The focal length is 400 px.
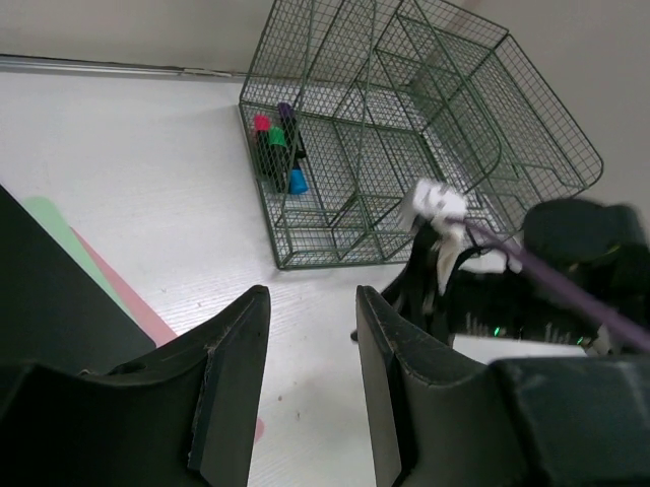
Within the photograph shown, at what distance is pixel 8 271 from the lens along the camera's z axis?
1.220 feet

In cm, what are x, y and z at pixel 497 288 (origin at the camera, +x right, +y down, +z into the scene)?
(13.1, 3.0, 30.5)

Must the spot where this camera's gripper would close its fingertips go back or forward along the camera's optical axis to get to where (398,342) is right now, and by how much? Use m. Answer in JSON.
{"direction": "back", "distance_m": 0.061}

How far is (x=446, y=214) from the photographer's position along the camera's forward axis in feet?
0.909

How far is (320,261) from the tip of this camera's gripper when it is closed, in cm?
39.9

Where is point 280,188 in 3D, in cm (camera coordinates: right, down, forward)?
(-6.7, -8.8, 56.9)

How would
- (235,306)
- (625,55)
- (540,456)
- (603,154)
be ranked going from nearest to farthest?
(540,456), (235,306), (625,55), (603,154)

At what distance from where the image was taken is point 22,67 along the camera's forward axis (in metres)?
0.491

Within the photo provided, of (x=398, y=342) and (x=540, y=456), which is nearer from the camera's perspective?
(x=540, y=456)

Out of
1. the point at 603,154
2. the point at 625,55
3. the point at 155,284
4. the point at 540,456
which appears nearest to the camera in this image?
the point at 540,456

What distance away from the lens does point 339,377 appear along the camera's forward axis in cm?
47.5

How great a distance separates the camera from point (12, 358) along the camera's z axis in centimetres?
34.1

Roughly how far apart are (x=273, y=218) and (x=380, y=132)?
34.1 centimetres

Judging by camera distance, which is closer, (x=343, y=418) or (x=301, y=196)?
(x=343, y=418)

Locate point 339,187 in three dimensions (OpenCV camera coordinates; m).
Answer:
(0.019, -0.100, 0.641)

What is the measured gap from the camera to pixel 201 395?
69 mm

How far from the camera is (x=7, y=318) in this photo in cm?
35.4

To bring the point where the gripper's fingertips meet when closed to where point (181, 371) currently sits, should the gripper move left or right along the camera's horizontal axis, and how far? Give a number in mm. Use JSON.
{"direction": "left", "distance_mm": 20}

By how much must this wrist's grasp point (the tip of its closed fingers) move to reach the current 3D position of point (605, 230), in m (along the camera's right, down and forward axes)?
(0.172, -0.027, 0.086)

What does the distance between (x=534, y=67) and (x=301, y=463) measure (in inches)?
30.35

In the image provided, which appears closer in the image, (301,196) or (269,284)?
(269,284)

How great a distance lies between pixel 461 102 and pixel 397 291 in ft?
2.244

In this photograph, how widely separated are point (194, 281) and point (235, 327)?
37.7 centimetres

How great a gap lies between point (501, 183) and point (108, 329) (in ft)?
2.545

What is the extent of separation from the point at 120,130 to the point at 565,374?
0.581 m

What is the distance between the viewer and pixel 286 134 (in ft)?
2.010

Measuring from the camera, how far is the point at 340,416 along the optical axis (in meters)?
0.452
